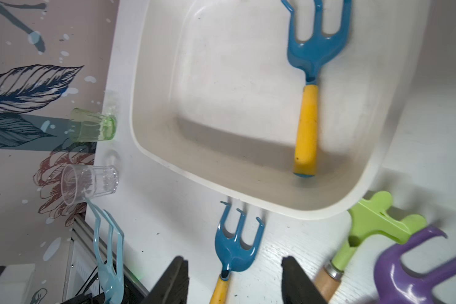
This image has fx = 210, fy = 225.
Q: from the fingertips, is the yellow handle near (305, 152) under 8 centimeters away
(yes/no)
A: no
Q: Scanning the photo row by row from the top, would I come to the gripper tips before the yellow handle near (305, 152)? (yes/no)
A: no
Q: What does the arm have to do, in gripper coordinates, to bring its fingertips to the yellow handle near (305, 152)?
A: right: 8.4 centimeters, then down: 2.4 centimeters, then forward: 15.1 centimeters
